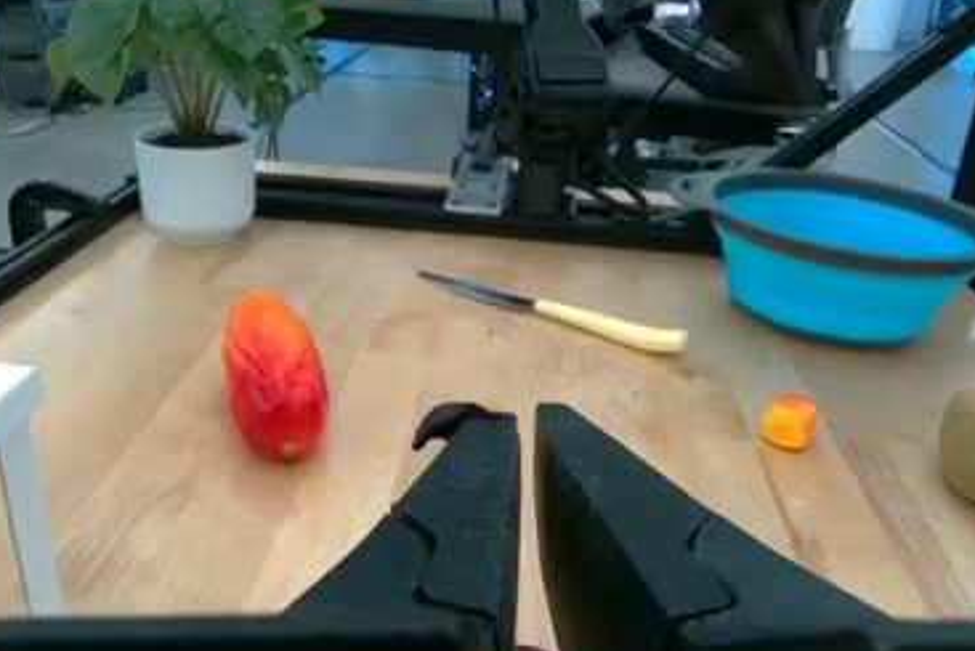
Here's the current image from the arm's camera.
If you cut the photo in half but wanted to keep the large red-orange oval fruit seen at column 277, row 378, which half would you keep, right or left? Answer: left
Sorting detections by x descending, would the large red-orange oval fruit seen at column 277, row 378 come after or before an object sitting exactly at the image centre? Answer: after
